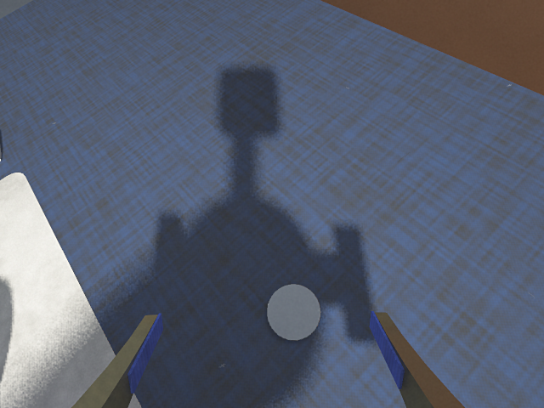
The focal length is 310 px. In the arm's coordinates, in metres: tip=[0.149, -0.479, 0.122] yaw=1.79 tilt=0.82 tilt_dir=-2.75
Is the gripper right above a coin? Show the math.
Coin: at (293, 312)
Spot straight below the gripper: (281, 331)
Gap right in the image ≈ 0.006 m
Gap up in the image ≈ 0.008 m
Image right, in the arm's axes = (cos(yaw), sin(yaw)) = (cos(1.79), sin(1.79)) = (-0.217, 0.976)
Image up, in the arm's axes = (-sin(yaw), cos(yaw)) = (-0.976, -0.217)
Move = gap right × image right + gap up × image up = 0.006 × (-0.217, 0.976) + 0.008 × (-0.976, -0.217) = (-0.009, 0.004) m
New position = tip + move = (0.149, -0.479) + (-0.009, 0.004) = (0.140, -0.475) m
Distance to move = √((-0.009)² + 0.004²) = 0.010 m
Lined up (within 0.02 m)? 0.010 < 0.02, so yes
